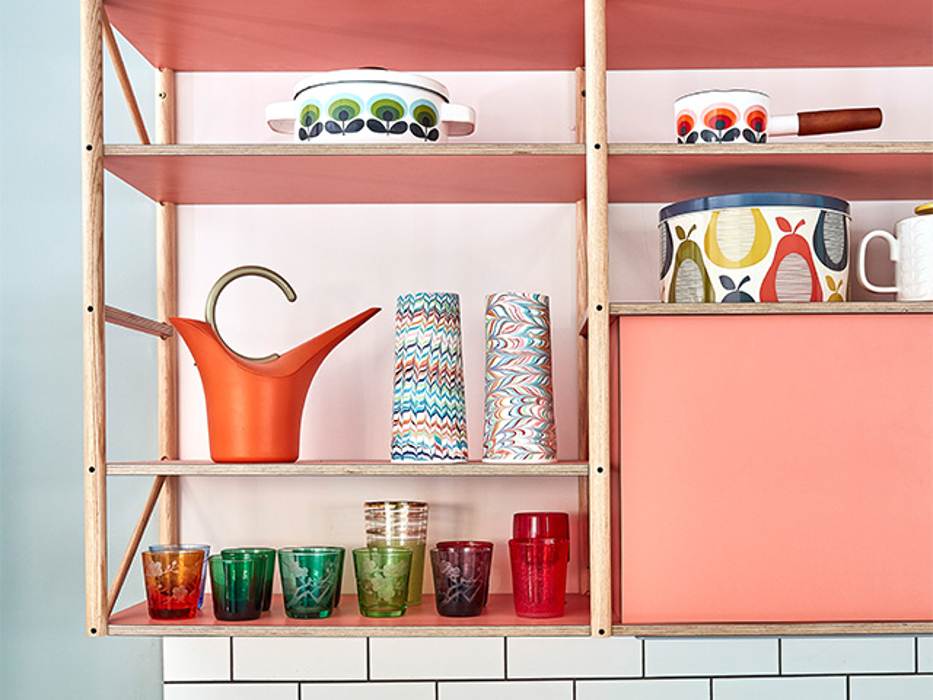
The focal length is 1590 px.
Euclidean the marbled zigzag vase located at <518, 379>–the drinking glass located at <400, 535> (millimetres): 262
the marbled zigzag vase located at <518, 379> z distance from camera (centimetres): 202.2
